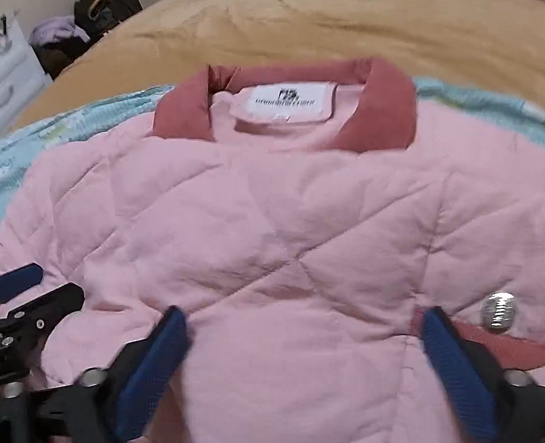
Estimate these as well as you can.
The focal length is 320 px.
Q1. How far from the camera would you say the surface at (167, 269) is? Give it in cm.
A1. 13.0 cm

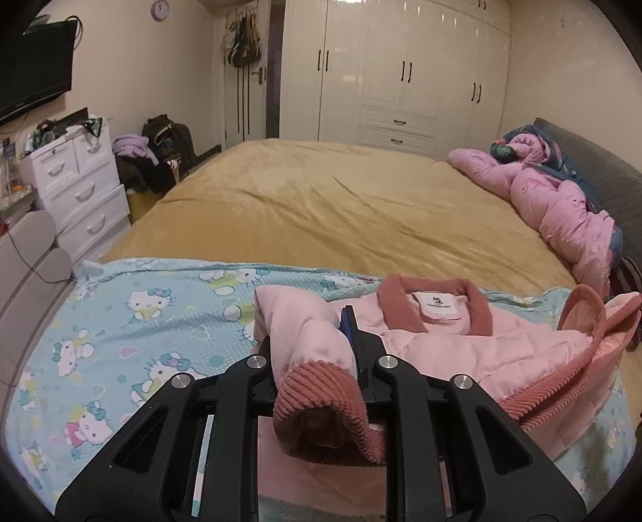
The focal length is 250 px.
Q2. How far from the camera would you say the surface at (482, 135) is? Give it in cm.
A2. 205.0 cm

